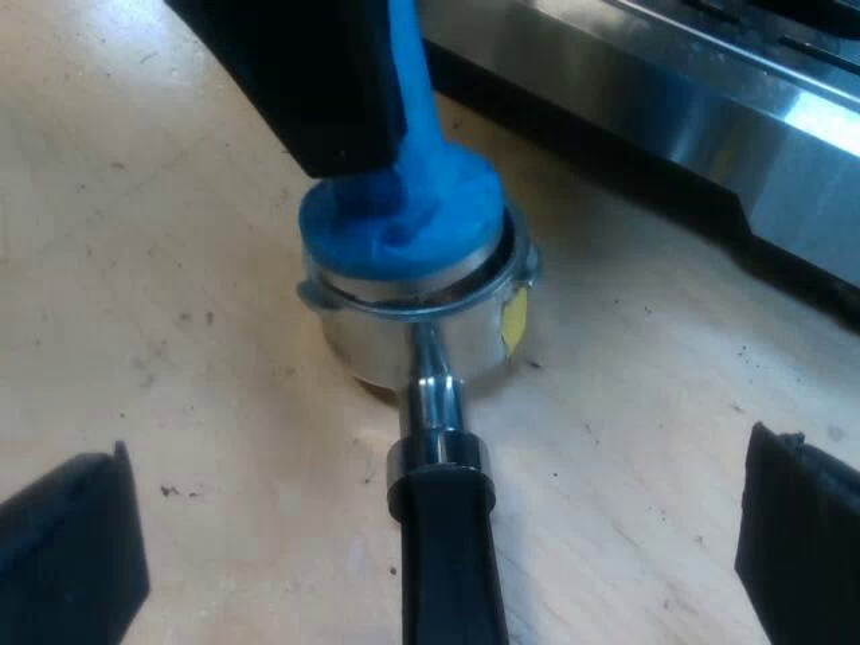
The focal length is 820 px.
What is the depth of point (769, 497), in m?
0.101
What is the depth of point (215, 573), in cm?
19.9
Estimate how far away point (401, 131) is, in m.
0.177
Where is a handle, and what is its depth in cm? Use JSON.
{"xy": [440, 504], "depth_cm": 18.5}
